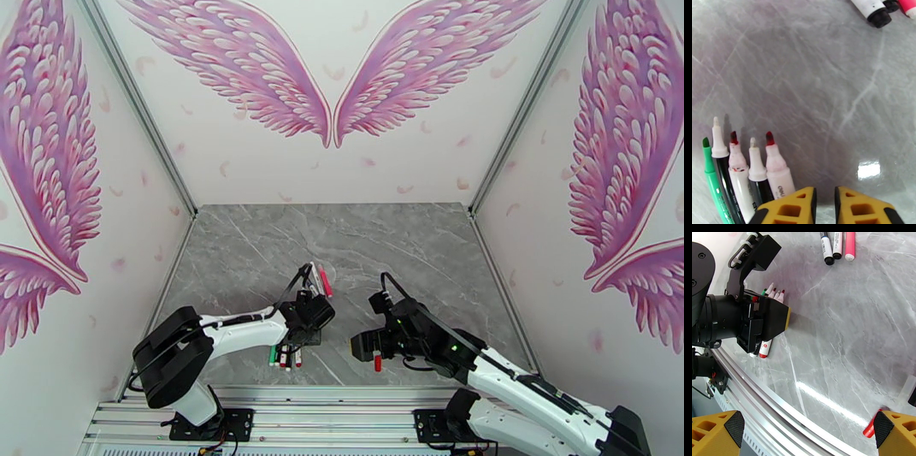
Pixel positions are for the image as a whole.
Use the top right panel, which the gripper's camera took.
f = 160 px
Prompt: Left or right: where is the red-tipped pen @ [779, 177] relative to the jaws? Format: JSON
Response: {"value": "left"}

